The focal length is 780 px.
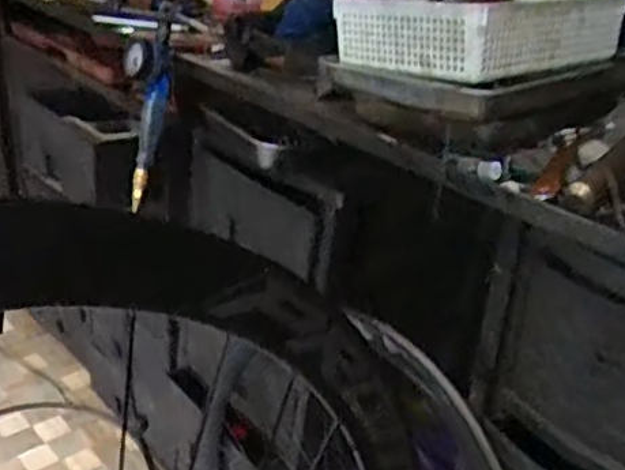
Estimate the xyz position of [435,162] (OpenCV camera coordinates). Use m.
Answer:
(0.143, -0.084, 0.915)

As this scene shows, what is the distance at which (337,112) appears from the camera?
109.4cm

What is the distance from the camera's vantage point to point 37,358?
75.82 inches

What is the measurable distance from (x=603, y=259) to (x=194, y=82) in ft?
2.343

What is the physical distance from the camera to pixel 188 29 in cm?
144.1

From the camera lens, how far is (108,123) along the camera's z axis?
1.511 metres

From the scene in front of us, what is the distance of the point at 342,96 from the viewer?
107.9 centimetres

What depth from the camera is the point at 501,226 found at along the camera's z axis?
862 mm

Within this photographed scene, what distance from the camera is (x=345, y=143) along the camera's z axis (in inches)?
41.42

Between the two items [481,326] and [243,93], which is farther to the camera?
[243,93]

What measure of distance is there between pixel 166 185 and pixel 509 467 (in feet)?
2.347

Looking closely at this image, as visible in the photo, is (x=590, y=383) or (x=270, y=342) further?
(x=590, y=383)

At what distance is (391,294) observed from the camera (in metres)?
1.048

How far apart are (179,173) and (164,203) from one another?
0.056 meters

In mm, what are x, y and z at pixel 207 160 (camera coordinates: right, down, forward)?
(-171, -122, 1280)

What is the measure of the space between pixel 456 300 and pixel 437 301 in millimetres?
34

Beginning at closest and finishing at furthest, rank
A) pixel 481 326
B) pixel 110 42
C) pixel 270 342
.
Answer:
pixel 270 342 < pixel 481 326 < pixel 110 42

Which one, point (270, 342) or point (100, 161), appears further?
point (100, 161)

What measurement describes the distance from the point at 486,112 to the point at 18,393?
1433 millimetres

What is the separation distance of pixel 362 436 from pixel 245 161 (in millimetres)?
429

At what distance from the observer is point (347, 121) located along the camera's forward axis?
107.9 centimetres

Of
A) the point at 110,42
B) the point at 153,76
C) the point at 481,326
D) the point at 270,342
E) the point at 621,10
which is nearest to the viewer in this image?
the point at 270,342

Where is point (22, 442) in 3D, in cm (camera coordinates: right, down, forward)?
(-62.0, 44.3, 166.1)
